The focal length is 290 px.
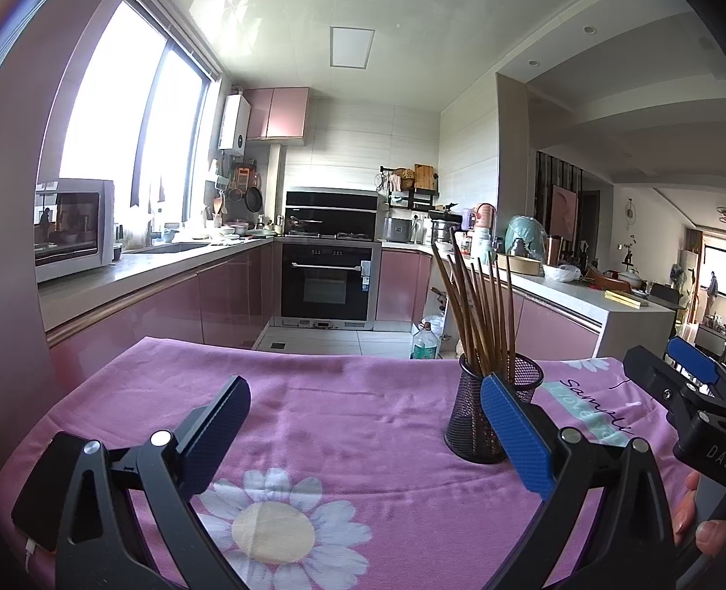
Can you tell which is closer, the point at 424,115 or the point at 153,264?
the point at 153,264

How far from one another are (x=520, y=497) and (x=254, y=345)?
1.963 m

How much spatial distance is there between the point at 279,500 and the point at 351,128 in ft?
9.958

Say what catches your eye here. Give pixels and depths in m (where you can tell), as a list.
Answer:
- oven (327, 283): 2.396 m
- microwave (73, 226)
- chopsticks (480, 311): 0.292 m

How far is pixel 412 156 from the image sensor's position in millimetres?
2708

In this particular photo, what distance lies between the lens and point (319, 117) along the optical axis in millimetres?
2515

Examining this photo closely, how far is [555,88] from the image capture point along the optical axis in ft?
4.960

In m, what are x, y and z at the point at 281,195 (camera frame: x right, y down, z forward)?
(-0.816, -0.989, 2.664)

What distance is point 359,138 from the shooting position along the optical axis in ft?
8.586

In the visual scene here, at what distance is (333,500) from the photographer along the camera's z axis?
0.624 ft

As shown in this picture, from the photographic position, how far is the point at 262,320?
209.3 cm

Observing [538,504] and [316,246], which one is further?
[316,246]

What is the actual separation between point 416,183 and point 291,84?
1595mm

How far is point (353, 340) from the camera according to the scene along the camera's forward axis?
2310 mm

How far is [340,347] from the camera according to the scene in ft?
7.093

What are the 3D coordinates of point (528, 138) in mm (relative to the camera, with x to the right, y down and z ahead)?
(1179, -1124, 1582)

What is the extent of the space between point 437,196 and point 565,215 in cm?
187.8

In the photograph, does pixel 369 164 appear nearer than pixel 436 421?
No
